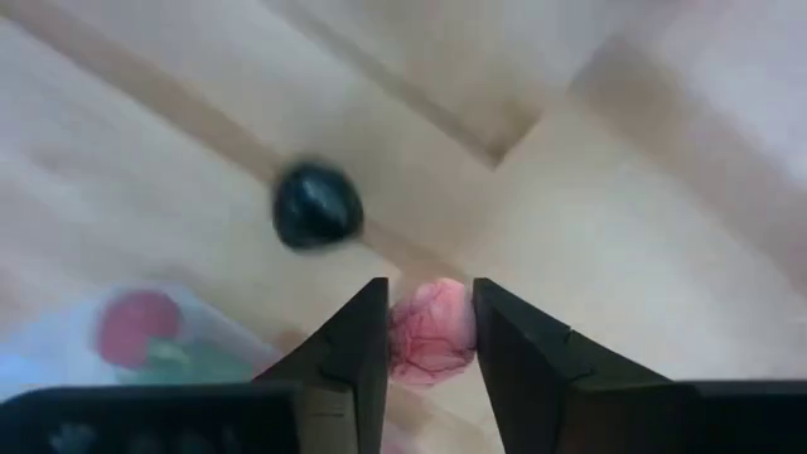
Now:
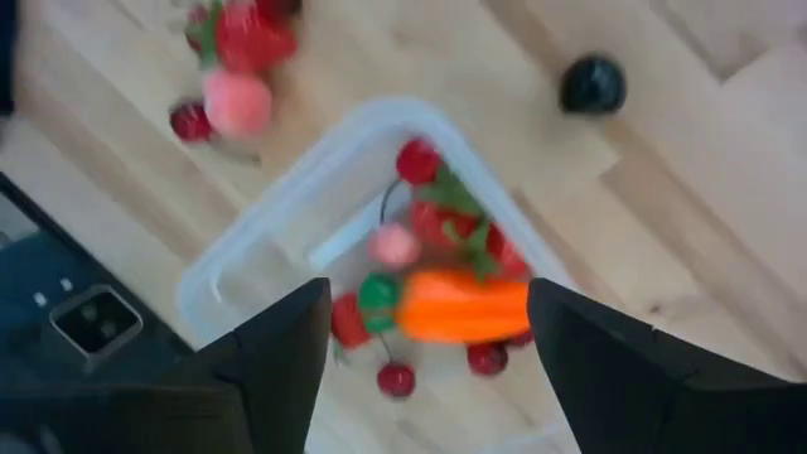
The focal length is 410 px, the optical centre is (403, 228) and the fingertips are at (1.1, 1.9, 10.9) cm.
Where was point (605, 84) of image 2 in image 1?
[325, 202]
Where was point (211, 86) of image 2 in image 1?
out of view
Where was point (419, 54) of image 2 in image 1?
[84, 180]
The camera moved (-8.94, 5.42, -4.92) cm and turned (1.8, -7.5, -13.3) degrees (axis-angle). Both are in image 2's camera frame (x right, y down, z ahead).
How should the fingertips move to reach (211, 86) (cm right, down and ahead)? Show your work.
In image 1: out of view, so can't triangulate
Depth by eye ~ 19.8 cm
Right of the camera = (x - centre x) * depth / focal length = (211 - 403) * 19.8 / 410 = -9.3 cm
Down from the camera = (y - centre y) * depth / focal length = (86 - 228) * 19.8 / 410 = -6.9 cm
From the fingertips = (right, down, depth) - fingertips = (-9.3, -6.9, 19.8) - (1.1, 1.9, 10.9) = (-10.4, -8.8, 8.9) cm
Would closing now pinch that exact spot? no
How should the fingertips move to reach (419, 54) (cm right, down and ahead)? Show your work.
In image 1: (84, 180)
Lens distortion: small
With the camera's turn undone = (84, 180) rotated by (-1.8, 7.5, 13.3) degrees = (179, 137)
Disparity in x = 179 - 419 = -240 px
Pixels from centre = 179 - 403 = -224 px
Depth = (focal length * move right - pixels from centre * move ahead) / disparity = (410 * (-8.94) - (-224) * (-4.92)) / (-240) = (-3665.4 - 1102.08) / (-240) = -4767.48 / (-240) = 19.9 cm
Right of the camera = (x - centre x) * depth / focal length = (419 - 403) * 19.9 / 410 = 0.8 cm
Down from the camera = (y - centre y) * depth / focal length = (54 - 228) * 19.9 / 410 = -8.4 cm
From the fingertips = (right, down, depth) - fingertips = (0.8, -8.4, 19.9) - (1.1, 1.9, 10.9) = (-0.3, -10.3, 9.0) cm
Would closing now pinch that exact spot? no
